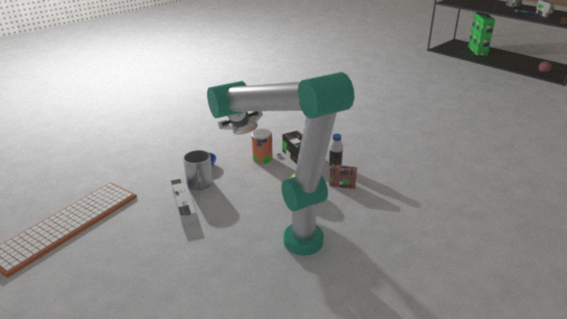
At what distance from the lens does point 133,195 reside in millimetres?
1535

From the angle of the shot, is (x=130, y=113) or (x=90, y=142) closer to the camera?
(x=90, y=142)

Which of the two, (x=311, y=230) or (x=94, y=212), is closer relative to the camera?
(x=311, y=230)

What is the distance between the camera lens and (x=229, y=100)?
1.235m

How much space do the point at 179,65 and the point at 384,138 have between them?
1.290 meters

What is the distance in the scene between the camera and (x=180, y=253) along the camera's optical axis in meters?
1.321

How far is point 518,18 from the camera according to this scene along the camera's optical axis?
2.365 m

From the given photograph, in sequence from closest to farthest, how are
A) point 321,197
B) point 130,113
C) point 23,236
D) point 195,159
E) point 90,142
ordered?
point 321,197, point 23,236, point 195,159, point 90,142, point 130,113

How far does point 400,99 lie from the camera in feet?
7.222

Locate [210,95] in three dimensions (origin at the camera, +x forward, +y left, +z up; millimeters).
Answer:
(1271, 195, 171)

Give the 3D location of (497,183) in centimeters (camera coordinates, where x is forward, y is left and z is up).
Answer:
(160.3, -71.9, -8.2)

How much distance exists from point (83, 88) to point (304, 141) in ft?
5.377

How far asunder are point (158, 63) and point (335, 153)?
1422mm

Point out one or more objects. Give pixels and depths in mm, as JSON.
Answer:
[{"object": "box", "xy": [183, 202], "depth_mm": 1463}, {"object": "mug", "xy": [199, 171], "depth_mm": 1519}, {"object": "keyboard", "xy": [61, 228], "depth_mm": 1394}]

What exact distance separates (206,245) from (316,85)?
23.83 inches

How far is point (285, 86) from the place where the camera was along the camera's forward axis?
43.24 inches

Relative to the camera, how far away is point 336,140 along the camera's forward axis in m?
1.625

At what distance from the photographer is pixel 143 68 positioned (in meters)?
2.585
